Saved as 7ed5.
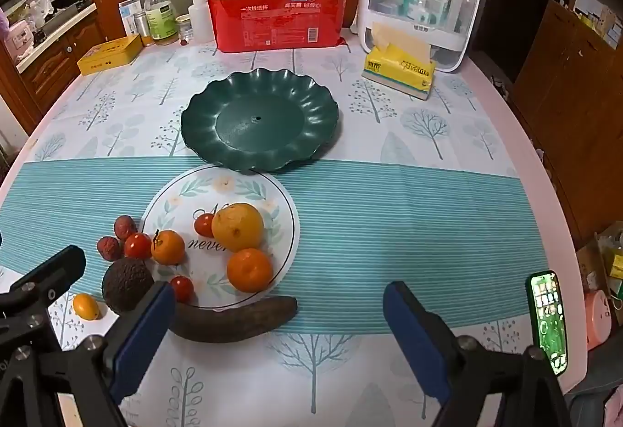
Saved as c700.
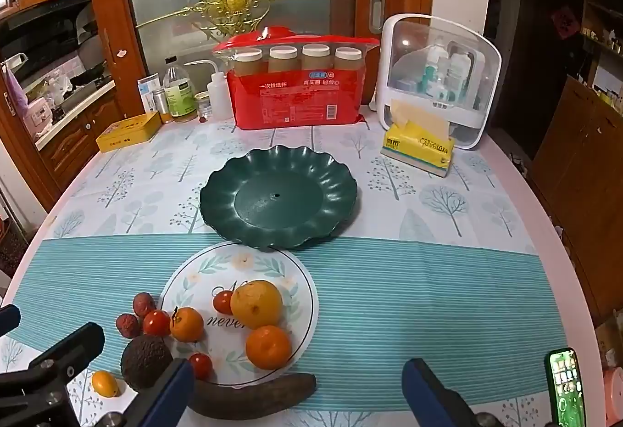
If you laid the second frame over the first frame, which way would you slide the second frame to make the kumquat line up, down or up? Up.
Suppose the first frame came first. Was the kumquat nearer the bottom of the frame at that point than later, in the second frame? No.
